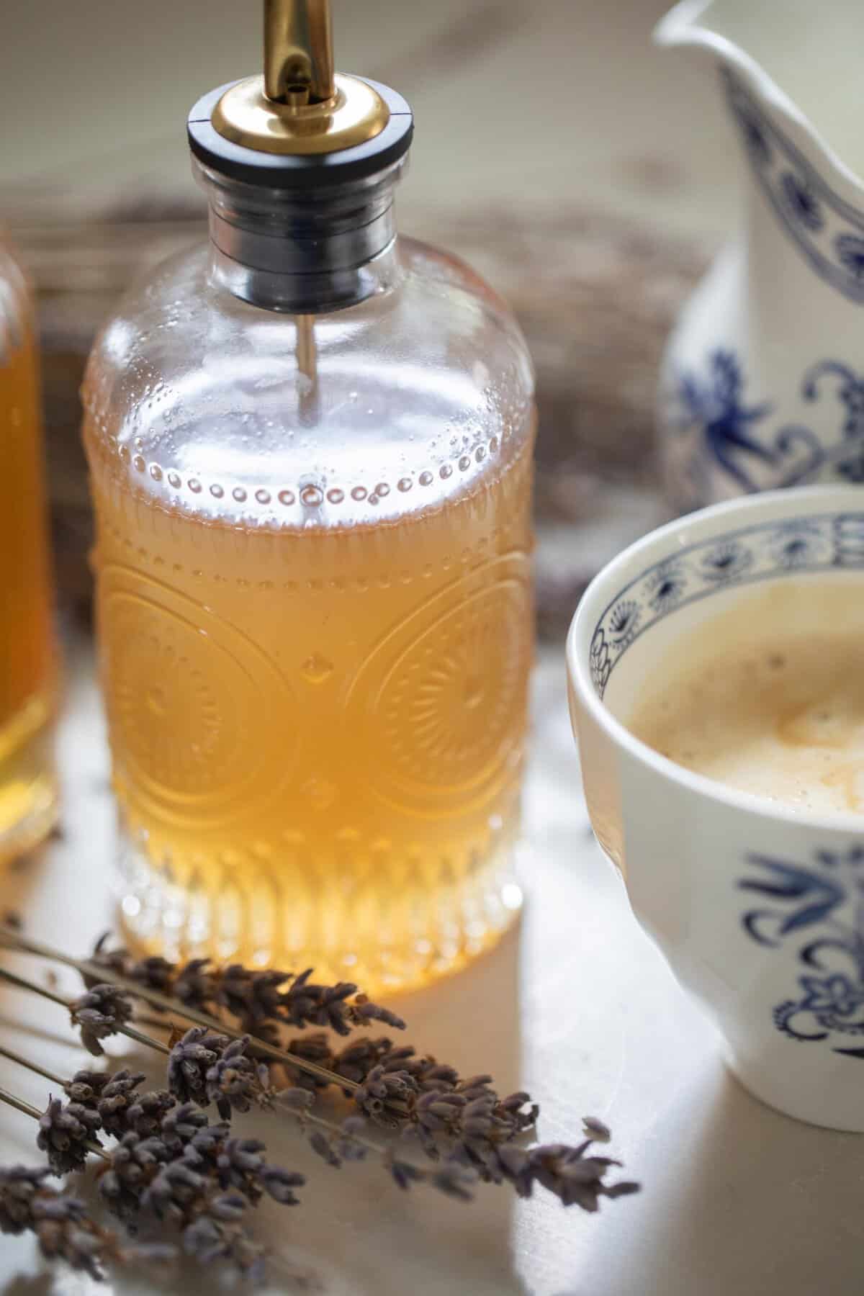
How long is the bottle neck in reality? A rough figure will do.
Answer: 1 in
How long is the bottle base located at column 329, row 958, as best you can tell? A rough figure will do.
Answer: 3 in
